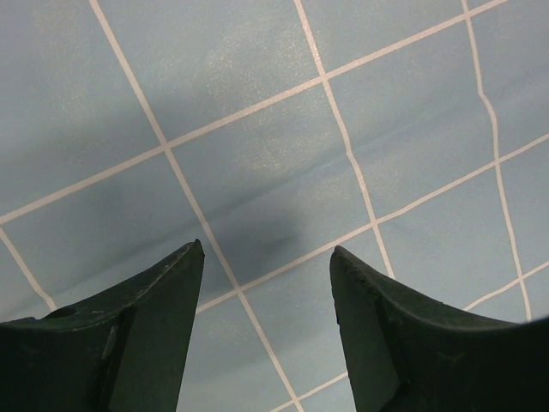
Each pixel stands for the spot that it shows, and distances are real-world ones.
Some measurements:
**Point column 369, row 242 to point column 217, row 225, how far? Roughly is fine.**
8 centimetres.

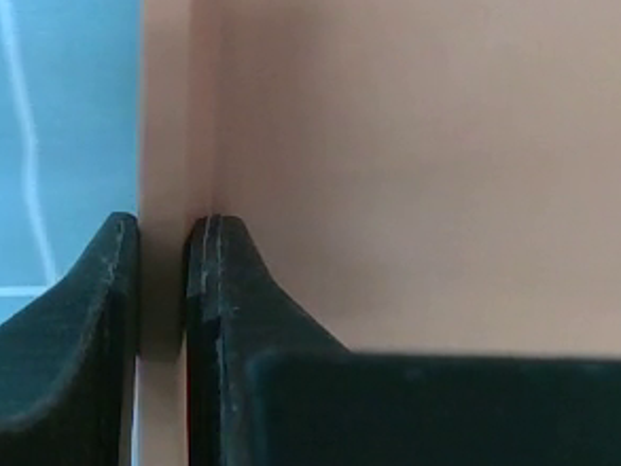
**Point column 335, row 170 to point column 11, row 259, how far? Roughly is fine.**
11 centimetres.

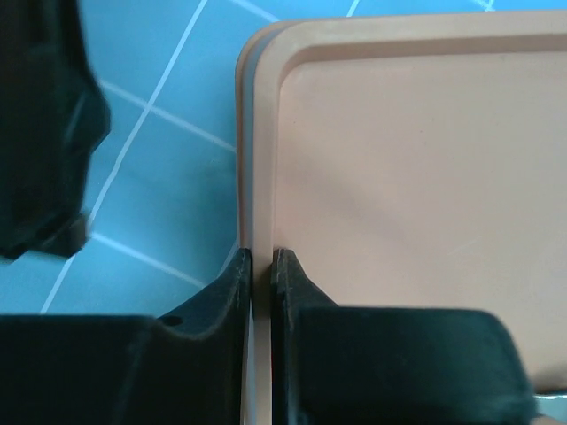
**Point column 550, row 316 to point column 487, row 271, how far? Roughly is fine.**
5 centimetres.

